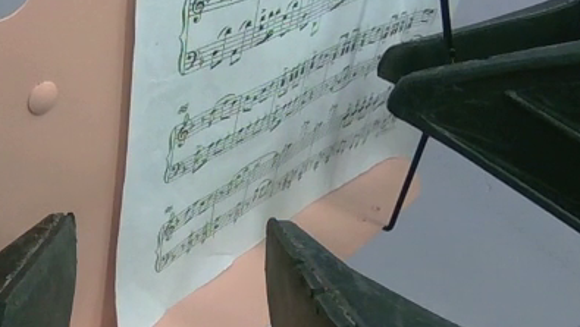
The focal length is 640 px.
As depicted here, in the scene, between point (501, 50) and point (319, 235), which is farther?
point (319, 235)

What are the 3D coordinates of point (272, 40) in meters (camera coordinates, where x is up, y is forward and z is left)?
(0.042, 0.217, 0.007)

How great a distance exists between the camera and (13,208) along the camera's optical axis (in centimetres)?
15.4

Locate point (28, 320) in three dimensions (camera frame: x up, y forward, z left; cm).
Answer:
(-2.5, 9.6, 4.2)

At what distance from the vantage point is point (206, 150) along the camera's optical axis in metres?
0.218

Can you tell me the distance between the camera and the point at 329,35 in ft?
0.825

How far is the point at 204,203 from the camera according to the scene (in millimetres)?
234

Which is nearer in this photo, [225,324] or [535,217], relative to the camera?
[225,324]

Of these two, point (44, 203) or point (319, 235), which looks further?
point (319, 235)

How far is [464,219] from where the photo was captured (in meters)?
0.801

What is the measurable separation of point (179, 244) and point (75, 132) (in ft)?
0.273

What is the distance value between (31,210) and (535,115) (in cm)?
16.0

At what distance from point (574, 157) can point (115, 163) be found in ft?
0.485

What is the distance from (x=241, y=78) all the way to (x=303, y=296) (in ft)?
0.394

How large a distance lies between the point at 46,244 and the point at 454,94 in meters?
0.149

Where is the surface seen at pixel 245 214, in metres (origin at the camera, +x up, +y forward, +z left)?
(-0.021, 0.266, 0.019)

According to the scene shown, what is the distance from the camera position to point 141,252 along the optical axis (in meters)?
0.213

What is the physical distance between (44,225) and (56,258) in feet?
0.044

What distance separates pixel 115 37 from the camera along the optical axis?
155mm

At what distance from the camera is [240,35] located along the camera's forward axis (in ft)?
0.657

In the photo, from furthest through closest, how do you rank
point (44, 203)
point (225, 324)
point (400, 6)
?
1. point (400, 6)
2. point (225, 324)
3. point (44, 203)

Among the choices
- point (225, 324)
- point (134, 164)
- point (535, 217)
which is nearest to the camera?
point (134, 164)

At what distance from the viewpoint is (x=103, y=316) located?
0.217m
